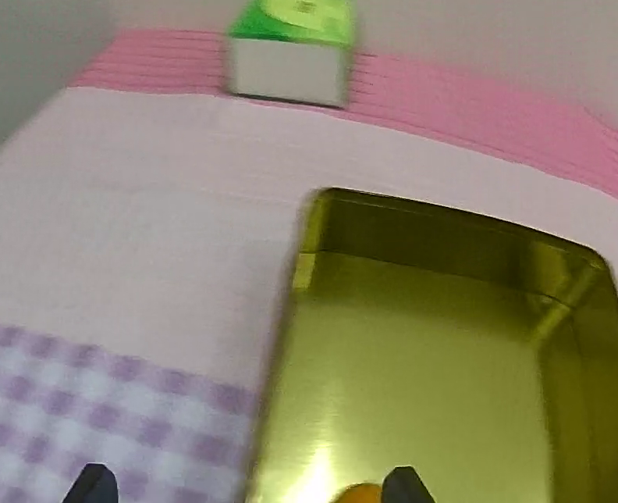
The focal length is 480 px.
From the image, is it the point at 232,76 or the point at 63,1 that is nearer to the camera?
the point at 232,76

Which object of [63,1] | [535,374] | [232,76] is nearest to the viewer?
[535,374]

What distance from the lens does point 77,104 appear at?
378mm

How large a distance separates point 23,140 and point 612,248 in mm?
477

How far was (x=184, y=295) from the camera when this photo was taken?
24.8cm

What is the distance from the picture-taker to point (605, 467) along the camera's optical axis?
0.19m

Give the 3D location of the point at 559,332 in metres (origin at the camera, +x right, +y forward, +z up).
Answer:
(0.154, 0.262, -0.042)

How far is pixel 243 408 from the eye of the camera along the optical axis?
21.0 cm

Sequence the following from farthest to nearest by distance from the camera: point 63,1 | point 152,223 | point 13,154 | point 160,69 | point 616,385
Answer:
point 63,1, point 160,69, point 13,154, point 152,223, point 616,385

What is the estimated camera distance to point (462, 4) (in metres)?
0.42

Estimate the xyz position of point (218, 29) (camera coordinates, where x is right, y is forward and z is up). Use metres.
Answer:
(-0.091, 0.487, 0.250)

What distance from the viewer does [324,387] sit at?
222 millimetres

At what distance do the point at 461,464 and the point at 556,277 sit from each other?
12.7 cm

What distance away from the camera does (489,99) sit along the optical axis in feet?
1.45

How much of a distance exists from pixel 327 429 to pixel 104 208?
0.20 metres

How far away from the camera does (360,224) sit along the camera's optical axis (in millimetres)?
257

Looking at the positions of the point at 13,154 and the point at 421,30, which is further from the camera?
the point at 421,30

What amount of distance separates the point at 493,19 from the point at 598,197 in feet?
0.66

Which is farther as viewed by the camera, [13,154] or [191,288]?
[13,154]

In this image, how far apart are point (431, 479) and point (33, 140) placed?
37.1 centimetres

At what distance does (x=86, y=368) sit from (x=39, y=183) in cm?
16.4

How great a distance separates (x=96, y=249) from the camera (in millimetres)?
266

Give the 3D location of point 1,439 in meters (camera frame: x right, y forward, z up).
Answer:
(-0.147, 0.183, -0.085)
